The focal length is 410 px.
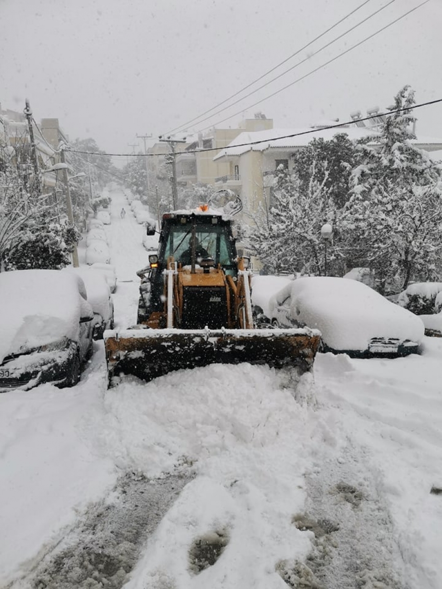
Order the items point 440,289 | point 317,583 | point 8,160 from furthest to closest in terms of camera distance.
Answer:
point 8,160 > point 440,289 > point 317,583

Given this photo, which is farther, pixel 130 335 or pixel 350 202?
pixel 350 202

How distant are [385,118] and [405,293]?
40.4 feet

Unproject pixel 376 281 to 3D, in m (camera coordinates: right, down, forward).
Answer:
(5.62, -0.46, 14.97)

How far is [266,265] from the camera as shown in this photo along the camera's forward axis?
63.7ft

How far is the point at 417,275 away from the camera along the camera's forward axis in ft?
48.8

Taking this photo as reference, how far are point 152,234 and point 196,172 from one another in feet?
146

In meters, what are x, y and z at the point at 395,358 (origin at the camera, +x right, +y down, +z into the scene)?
(2.66, 0.97, 6.32)

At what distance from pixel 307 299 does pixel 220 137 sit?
40.3m

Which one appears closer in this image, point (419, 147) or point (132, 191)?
point (419, 147)

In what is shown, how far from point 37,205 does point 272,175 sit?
17847 mm

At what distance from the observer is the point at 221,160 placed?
3297cm

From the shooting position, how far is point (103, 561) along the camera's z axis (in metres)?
2.62

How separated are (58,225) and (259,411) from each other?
12.9 m

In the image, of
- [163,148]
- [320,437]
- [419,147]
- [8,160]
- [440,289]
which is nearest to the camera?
[320,437]

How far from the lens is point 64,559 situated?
2613mm

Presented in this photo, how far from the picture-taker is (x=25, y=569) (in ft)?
8.22

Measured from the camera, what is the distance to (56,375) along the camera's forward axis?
5.06 metres

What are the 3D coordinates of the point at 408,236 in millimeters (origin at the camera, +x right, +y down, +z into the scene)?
(5826, -1802, 12852)

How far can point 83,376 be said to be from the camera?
5926mm

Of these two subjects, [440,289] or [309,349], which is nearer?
[309,349]

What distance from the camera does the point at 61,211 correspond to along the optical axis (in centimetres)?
3086

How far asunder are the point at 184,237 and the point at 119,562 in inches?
178
